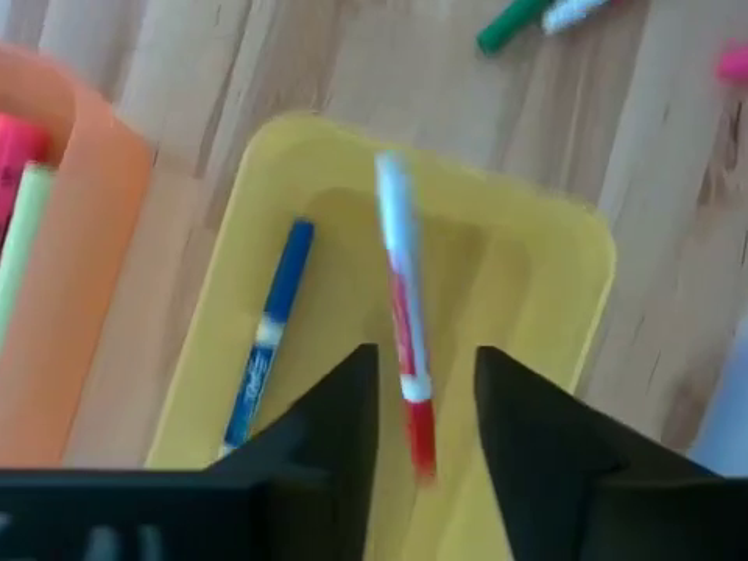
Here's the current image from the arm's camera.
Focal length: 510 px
Query: After exchanging the two side halves of this picture, would the left half contain the part of the yellow bin located at <574, 251>?
Result: yes
Query: Assuming grippers parked at each side edge of the image and the closer one picks things up, will the right gripper pick up the orange bin located at <98, 187>?
Result: no
Query: Would telling the robot to swing its gripper leftward in the camera frame send it away from it or toward it, with respect to the blue marker located at <273, 331>?
Result: toward it
